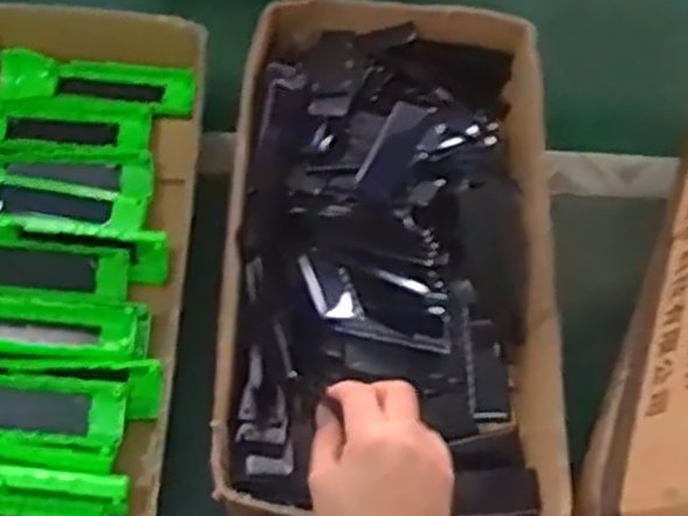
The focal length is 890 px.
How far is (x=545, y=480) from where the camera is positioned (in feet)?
1.947

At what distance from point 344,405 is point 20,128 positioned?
36.4cm

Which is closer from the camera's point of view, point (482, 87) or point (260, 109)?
point (260, 109)

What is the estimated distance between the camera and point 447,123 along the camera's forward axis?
28.41 inches

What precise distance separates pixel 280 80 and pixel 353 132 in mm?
71

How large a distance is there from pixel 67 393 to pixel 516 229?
36.5cm

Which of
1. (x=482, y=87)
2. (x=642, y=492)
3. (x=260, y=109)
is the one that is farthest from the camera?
(x=482, y=87)

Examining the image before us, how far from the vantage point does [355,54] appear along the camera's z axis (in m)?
0.731

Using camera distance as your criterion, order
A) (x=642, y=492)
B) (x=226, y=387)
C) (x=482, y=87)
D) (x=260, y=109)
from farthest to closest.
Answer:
(x=482, y=87)
(x=260, y=109)
(x=226, y=387)
(x=642, y=492)

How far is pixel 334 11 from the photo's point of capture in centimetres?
74.6

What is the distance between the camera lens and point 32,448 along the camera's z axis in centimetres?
57.7

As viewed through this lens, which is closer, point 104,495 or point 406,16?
point 104,495

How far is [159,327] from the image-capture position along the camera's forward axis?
656 mm

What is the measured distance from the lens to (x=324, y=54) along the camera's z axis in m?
0.762

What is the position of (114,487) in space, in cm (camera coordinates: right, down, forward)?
(-14.9, 14.9, 57.1)

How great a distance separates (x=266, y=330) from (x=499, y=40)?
12.63 inches

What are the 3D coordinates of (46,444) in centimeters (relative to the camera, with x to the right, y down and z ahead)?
(-19.7, 12.3, 58.0)

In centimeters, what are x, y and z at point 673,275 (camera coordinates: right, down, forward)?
(21.7, 1.2, 60.3)

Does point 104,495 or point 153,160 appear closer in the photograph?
point 104,495

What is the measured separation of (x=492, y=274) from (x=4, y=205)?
15.10 inches

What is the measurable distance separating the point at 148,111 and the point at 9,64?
12.1 centimetres

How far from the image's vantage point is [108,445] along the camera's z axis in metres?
0.588

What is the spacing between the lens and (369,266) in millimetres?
674
